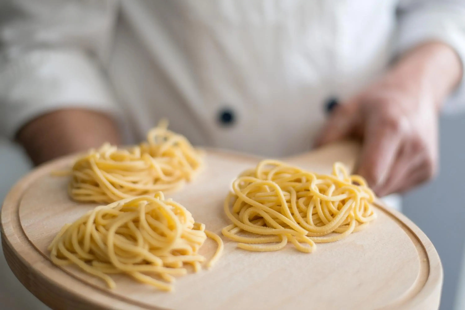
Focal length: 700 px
What does the fresh spaghetti seen at (135,242) measure lengthwise? I need it in metres. Digits only.
Answer: 0.115
Give the depth of the fresh spaghetti seen at (135,242) relative to the camera. I need it in metres. Digits only.
Answer: 0.470
